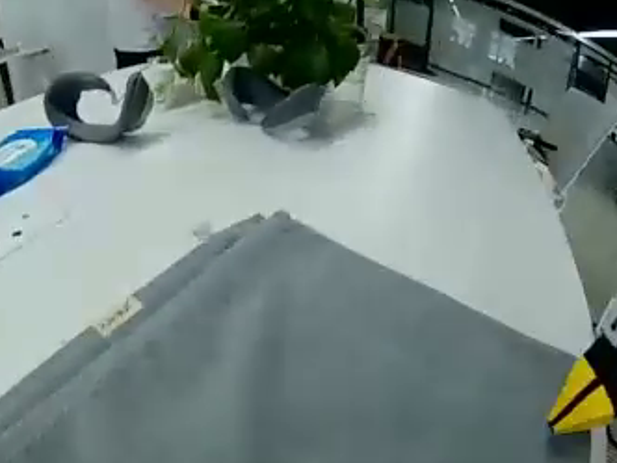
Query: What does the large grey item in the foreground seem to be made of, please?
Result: Fabric.
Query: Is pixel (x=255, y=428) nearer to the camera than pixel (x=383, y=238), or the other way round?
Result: Pixel (x=255, y=428).
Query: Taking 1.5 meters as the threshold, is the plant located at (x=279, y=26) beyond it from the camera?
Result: No.
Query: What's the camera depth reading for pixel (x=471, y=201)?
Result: 0.534 meters.
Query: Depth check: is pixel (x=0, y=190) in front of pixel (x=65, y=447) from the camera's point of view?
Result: No.
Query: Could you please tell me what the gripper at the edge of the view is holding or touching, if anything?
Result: It seems to be touching the grey cloth's corner.
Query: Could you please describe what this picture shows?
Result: A folded grey cloth lies on a white table, with a blue packet, curled grey strips and a leafy green plant further back, and a yellow and black gripper tip at the right edge.
